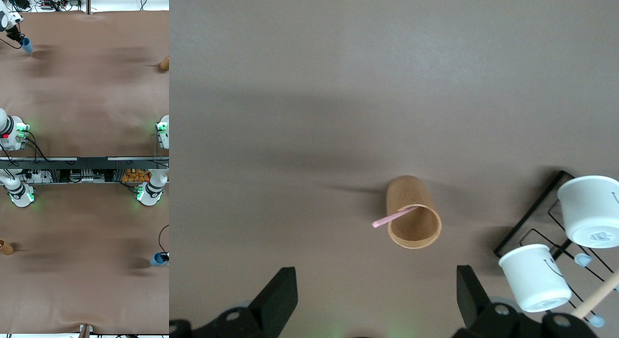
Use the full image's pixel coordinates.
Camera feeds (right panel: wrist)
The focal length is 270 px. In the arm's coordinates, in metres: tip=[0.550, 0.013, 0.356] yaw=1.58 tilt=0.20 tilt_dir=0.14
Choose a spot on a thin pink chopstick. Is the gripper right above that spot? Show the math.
Thin pink chopstick: pixel (394, 216)
Going straight down, the gripper lands at: (382, 143)
Gap right in the picture: about 0.017 m
Gap up in the picture: about -0.081 m
Picture right, in the arm's axes = (cos(yaw), sin(yaw)) = (cos(1.58), sin(1.58)) = (-0.009, 1.000)
Picture up, in the arm's axes = (-sin(yaw), cos(yaw)) = (-1.000, -0.009)
Move = gap right * picture right + gap up * picture up = 0.017 * (-0.009, 1.000) + (-0.081) * (-1.000, -0.009) = (0.081, 0.018) m
Goal = tip + move = (0.550, 0.013) + (0.081, 0.018) = (0.631, 0.031) m
Length of the move = sqrt(0.081^2 + 0.018^2) = 0.083 m
Lined up (within 0.02 m)? 0.083 >= 0.02, so no
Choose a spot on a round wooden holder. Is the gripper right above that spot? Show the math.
Round wooden holder: pixel (412, 221)
Going straight down, the gripper lands at: (382, 143)
Gap right in the picture: about 0.053 m
Gap up in the picture: about -0.135 m
Picture right, in the arm's axes = (cos(yaw), sin(yaw)) = (cos(1.58), sin(1.58)) = (-0.009, 1.000)
Picture up, in the arm's axes = (-sin(yaw), cos(yaw)) = (-1.000, -0.009)
Move = gap right * picture right + gap up * picture up = 0.053 * (-0.009, 1.000) + (-0.135) * (-1.000, -0.009) = (0.135, 0.054) m
Goal = tip + move = (0.550, 0.013) + (0.135, 0.054) = (0.685, 0.067) m
Length of the move = sqrt(0.135^2 + 0.054^2) = 0.145 m
Lined up (within 0.02 m)? 0.145 >= 0.02, so no
